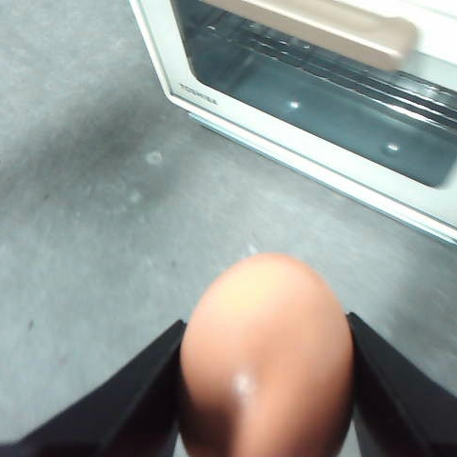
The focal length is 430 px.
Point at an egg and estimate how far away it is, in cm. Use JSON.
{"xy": [268, 347], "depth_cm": 8.6}
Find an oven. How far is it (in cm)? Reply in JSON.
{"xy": [418, 107], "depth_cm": 37.6}
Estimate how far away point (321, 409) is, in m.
0.08
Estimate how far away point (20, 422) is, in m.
0.32
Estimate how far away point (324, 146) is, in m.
0.34
